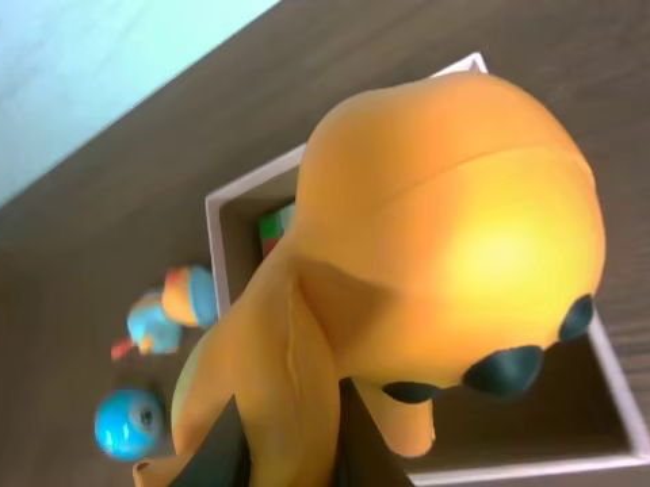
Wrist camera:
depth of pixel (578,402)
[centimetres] 25.8 cm
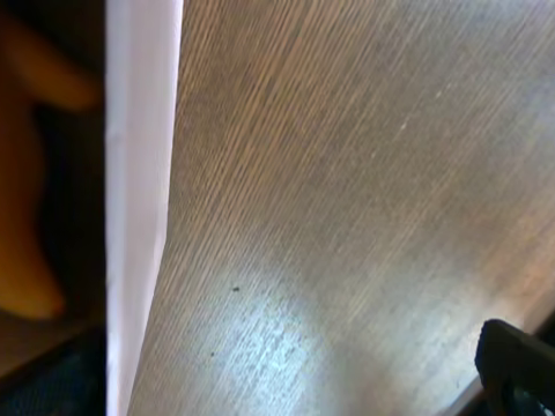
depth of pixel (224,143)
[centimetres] 16.4 cm
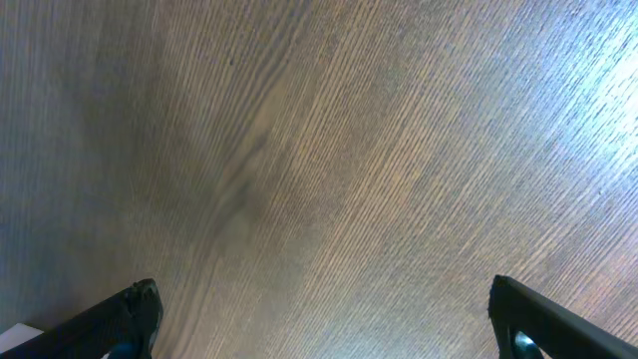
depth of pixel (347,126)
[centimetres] 19.8 cm
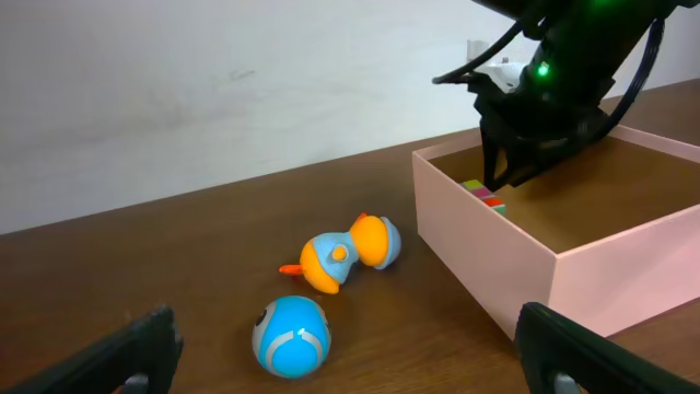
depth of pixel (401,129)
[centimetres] 63.4 cm
